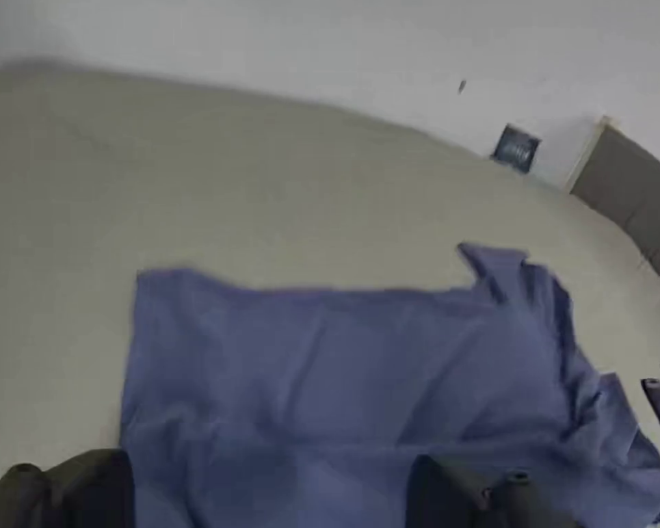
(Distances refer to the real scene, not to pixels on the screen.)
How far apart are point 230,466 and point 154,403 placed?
7.5 centimetres

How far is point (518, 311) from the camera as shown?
19.59 inches

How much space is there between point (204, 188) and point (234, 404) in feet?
1.054

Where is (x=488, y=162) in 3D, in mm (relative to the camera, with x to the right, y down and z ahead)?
(500, -319, 1137)

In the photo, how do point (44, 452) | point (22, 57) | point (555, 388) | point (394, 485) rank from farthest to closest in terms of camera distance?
point (22, 57), point (555, 388), point (394, 485), point (44, 452)

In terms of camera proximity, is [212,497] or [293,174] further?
[293,174]

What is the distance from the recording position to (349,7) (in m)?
0.965

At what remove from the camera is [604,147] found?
1.180 meters

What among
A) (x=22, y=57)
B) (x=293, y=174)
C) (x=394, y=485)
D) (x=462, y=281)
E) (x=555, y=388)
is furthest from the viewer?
(x=22, y=57)

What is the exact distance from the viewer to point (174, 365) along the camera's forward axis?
0.289 metres

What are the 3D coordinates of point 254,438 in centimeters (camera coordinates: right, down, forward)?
(-5.4, 13.1, 26.7)

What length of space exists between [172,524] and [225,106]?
0.821 metres

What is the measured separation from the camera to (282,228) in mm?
484

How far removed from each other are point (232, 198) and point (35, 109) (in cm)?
48.6

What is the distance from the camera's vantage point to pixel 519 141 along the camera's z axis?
4.212ft

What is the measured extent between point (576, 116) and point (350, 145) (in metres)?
1.028

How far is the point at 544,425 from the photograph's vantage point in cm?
35.6

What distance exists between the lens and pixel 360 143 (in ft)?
2.815

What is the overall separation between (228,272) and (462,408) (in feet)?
0.899

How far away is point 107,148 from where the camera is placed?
512 mm

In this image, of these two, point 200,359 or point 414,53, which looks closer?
point 200,359

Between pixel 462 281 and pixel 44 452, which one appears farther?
pixel 462 281

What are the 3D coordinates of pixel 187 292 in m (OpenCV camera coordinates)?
(-0.135, 0.026, 0.351)
